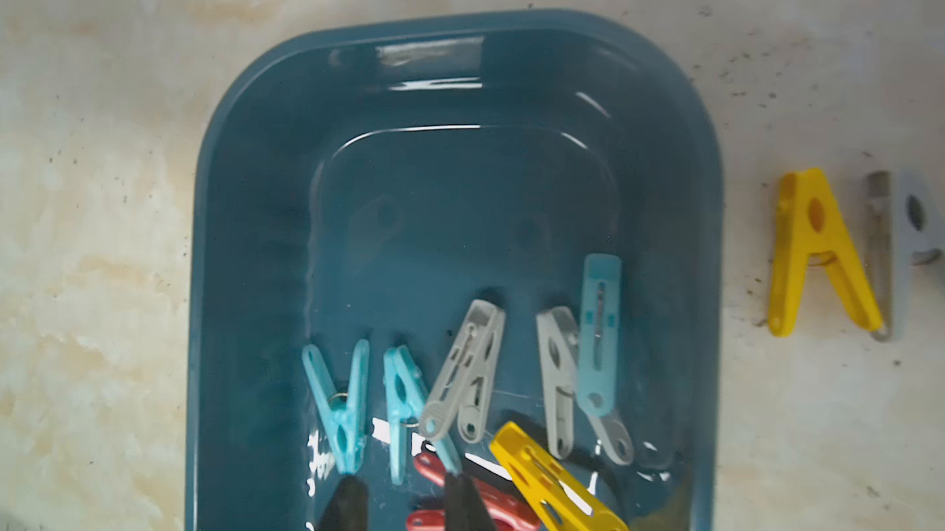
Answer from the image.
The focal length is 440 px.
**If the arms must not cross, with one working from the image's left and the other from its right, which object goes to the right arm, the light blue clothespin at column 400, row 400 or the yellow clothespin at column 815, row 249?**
The yellow clothespin

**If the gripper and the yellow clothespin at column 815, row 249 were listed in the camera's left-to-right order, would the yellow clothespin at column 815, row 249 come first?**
No

